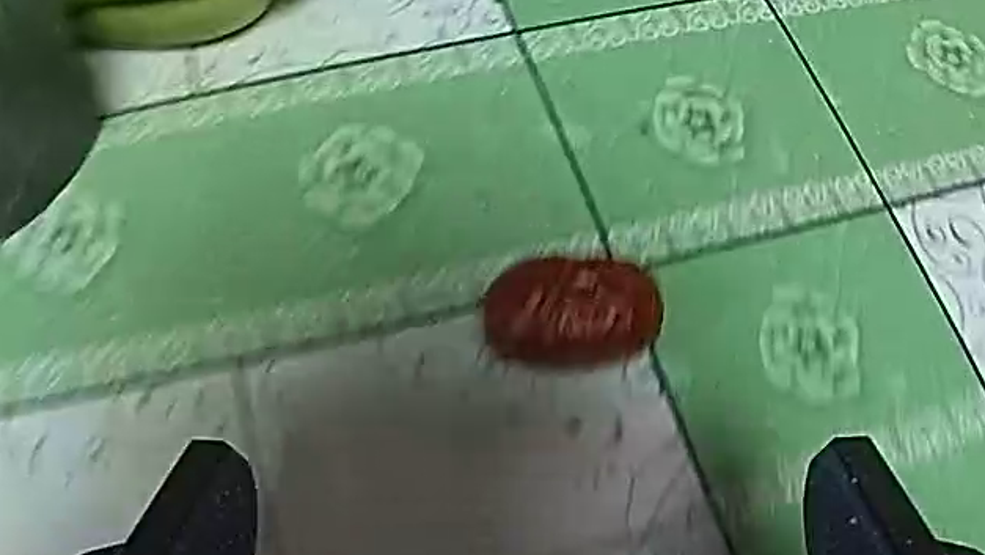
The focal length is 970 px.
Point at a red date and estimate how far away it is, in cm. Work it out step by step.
Position in the image: (553, 308)
Opposite edges: (483, 312), (662, 312)
Apparent size = 662 - 483 = 179 px
Actual size ≈ 3.1 cm
Distance = focal length × actual size / apparent size = 970 × 3.1 / 179 = 16.8 cm
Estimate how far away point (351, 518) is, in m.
0.144
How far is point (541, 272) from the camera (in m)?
0.170
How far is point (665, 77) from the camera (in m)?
0.199
